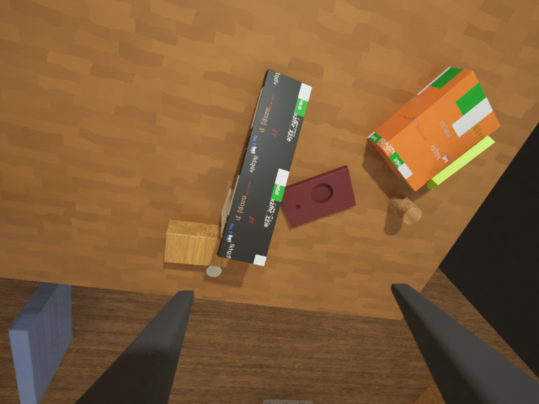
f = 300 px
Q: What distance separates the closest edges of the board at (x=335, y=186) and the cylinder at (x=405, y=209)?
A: 5.3 cm
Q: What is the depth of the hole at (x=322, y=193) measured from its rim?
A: 0.8 cm
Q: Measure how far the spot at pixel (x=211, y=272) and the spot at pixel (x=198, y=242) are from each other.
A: 8.5 cm
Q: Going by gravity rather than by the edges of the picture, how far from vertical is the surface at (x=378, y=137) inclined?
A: 0°
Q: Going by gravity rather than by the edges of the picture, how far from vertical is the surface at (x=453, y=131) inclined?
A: 90°
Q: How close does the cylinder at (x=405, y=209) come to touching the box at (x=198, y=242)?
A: 22.8 cm
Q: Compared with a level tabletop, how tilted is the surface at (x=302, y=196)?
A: 0°
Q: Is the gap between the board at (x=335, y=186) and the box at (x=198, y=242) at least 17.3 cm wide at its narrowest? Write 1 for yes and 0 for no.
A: 0
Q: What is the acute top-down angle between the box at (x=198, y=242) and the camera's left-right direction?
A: 13°
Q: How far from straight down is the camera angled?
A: 30°
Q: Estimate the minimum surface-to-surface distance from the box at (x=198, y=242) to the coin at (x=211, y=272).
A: 2.4 cm
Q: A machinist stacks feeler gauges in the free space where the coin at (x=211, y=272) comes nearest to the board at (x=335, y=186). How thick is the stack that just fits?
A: 12.6 cm
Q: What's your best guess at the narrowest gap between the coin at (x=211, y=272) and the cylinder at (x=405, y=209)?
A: 26.5 cm
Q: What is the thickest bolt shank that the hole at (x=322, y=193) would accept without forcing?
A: 3.0 cm
